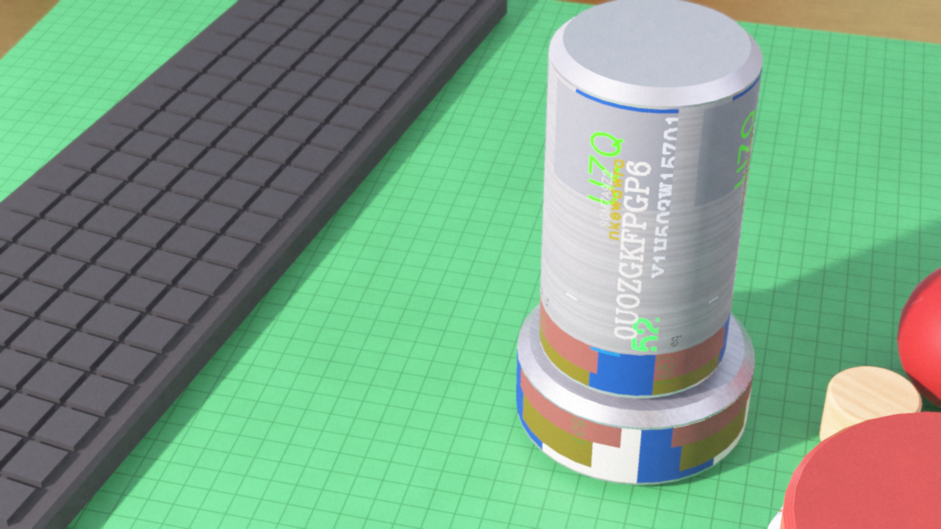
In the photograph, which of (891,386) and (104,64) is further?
(104,64)

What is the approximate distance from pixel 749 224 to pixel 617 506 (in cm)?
18.4

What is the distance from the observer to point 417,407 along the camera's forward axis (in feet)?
1.873

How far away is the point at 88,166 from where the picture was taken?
67.2 cm

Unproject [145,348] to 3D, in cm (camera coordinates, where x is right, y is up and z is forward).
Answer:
(-12.2, -3.2, 57.5)

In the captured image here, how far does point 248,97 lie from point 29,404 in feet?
0.730

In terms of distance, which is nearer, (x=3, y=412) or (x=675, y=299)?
(x=675, y=299)

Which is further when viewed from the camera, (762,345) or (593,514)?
(762,345)

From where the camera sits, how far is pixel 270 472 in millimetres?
543

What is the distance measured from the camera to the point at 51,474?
0.520 metres

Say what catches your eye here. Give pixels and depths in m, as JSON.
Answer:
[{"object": "keyboard", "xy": [192, 220], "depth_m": 0.639}]

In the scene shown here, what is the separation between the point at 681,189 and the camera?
0.467 meters

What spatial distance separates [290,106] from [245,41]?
0.069m

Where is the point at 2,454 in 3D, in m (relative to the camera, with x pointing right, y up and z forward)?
(-0.161, -0.065, 0.526)

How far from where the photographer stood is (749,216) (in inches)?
26.43

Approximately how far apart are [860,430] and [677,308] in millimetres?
158

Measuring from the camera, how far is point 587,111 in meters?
0.460

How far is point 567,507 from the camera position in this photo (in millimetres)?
529
